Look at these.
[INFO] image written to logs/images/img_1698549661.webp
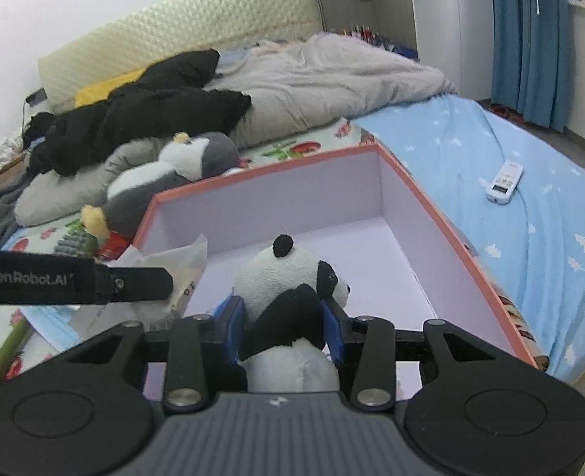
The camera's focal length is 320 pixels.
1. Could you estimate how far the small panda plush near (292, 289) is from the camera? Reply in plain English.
Approximately 14.2 centimeters.
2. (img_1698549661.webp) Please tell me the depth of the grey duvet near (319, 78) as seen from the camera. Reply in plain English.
83.4 centimeters, roughly.
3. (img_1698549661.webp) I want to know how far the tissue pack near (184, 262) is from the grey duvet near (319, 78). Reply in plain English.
The distance is about 80.6 centimeters.
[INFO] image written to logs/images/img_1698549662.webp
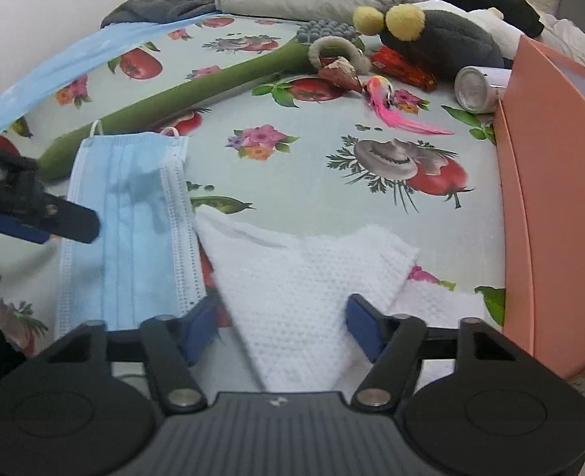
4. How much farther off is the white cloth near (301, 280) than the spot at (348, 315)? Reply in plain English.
The gap is 2.6 centimeters.
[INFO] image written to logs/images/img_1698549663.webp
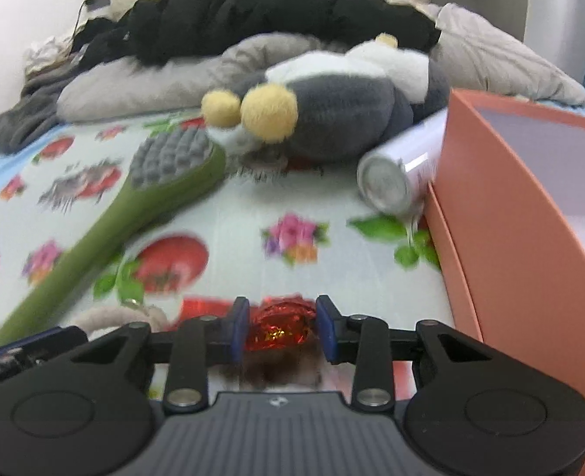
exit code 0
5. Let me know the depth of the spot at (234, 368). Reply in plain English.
The spot at (234, 368) sits about 18.8 centimeters away.
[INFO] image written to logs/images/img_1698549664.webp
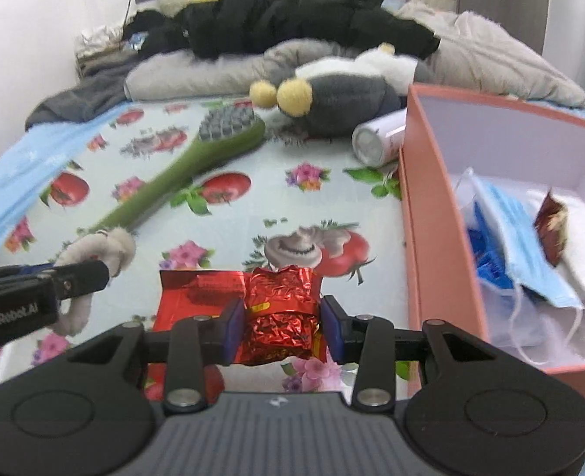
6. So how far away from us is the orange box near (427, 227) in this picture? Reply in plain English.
The orange box near (427, 227) sits about 22.7 centimeters away.
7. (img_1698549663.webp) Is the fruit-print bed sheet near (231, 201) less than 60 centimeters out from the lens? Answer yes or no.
Yes.
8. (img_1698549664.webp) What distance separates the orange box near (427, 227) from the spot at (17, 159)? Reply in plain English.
It comes to 84.3 centimeters.
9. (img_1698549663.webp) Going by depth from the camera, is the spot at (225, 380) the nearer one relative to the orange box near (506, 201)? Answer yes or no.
No.
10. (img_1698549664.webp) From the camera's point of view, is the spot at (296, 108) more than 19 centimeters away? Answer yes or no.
Yes.
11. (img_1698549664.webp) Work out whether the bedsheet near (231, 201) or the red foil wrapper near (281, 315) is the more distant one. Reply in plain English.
The more distant is the bedsheet.
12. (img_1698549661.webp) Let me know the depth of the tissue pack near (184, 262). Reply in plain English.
Somewhere near 18.9 centimeters.
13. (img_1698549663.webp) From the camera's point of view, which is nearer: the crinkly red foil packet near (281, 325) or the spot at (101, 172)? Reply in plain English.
The crinkly red foil packet near (281, 325) is in front.
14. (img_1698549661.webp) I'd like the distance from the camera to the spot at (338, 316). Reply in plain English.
Approximately 11.1 centimeters.
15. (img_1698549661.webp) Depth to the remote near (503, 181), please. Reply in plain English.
45.6 centimeters.
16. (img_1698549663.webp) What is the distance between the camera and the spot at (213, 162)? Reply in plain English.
30.8 centimeters from the camera.
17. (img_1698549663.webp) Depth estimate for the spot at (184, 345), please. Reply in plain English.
It's 7.7 centimeters away.
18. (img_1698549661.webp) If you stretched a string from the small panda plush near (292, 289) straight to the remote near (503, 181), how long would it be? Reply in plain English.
approx 49.0 centimeters
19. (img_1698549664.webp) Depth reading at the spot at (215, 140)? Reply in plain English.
Roughly 42.6 centimeters.
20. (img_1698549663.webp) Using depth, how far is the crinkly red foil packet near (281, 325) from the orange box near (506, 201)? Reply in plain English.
12.6 centimeters
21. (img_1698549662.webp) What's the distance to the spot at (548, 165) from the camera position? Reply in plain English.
About 15.3 centimeters.
